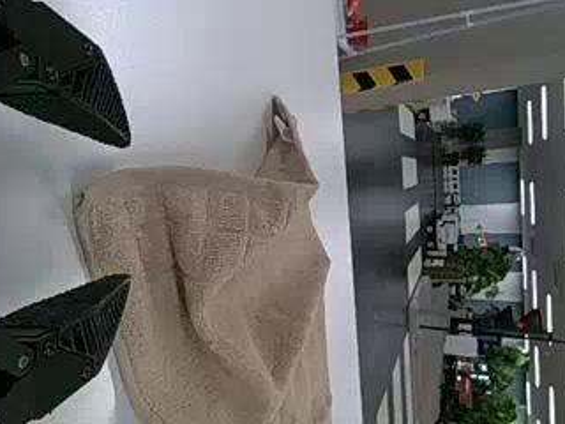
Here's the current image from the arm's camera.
From the camera, how far is point (186, 258) (centimetres)? Answer in a sentence.
In this image, the depth of point (186, 258) is roughly 26.3cm.

Give me the depth of point (429, 225). Report lengths in centimetres. Answer in a sentence.
The range from the camera to point (429, 225) is 968.7cm.

Compute the depth of point (392, 154) in camera coordinates. Report lengths in centimetres. Answer in a sentence.
Point (392, 154) has a depth from the camera of 578.1cm.

Check which of point (210, 166) and point (43, 175) is farther from the camera. Answer in a sentence.
Comparing point (210, 166) with point (43, 175), the object at greater depth is point (210, 166).

From where the camera sits, does point (438, 60) lie nearer than point (304, 69)?
No

